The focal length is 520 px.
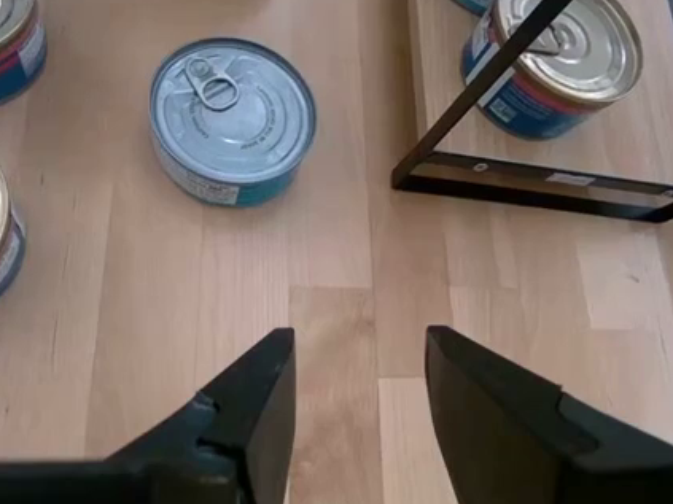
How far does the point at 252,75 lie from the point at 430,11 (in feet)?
0.376

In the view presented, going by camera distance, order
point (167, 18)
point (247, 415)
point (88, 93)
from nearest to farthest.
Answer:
1. point (247, 415)
2. point (88, 93)
3. point (167, 18)

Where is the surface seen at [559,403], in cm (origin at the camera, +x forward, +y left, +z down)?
(7.3, -3.1, 2.1)

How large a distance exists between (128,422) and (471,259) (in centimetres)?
20.7

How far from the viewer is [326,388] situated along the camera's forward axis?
0.263 m

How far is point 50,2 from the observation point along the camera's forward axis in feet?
0.947

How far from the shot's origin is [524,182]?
0.314 m

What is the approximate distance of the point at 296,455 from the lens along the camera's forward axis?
0.814ft

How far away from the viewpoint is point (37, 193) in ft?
0.828

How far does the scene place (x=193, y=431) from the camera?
0.063 meters

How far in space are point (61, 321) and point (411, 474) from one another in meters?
0.186

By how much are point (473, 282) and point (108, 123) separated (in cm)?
22.3

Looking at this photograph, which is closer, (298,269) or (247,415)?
(247,415)

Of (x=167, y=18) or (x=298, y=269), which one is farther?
(x=167, y=18)

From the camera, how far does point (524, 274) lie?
1.051 feet

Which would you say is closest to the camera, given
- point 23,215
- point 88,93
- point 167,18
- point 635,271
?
point 23,215

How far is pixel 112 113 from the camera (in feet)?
0.912

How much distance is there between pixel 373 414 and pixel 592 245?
0.612 feet

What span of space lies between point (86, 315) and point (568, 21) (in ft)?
0.939

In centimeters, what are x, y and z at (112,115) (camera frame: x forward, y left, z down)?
(27.8, 12.2, -7.4)

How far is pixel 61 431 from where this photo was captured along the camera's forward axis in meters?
0.222

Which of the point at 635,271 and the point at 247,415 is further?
the point at 635,271

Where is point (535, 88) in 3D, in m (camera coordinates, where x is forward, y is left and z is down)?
(0.263, -0.098, -0.081)
